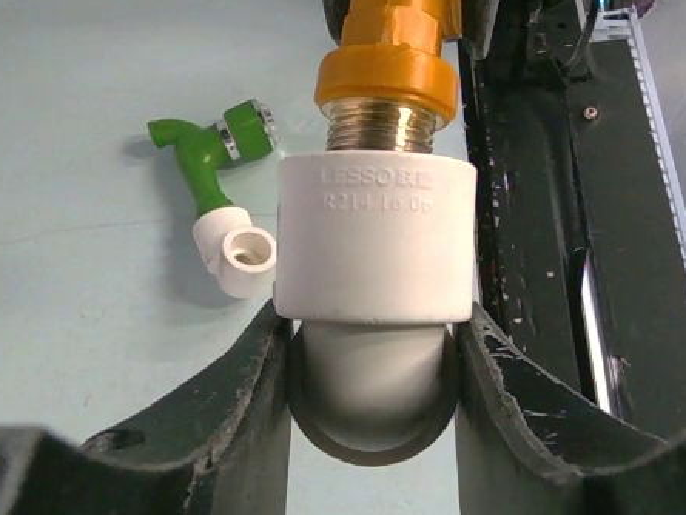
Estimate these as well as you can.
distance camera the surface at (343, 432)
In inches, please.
4.7 in.
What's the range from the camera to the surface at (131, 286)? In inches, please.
17.5 in.
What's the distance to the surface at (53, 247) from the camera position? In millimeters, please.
463 mm.
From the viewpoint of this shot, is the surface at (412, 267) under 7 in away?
Yes.
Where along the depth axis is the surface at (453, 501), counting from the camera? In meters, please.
0.373 m.
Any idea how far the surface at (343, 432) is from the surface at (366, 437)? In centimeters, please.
0.4 cm.
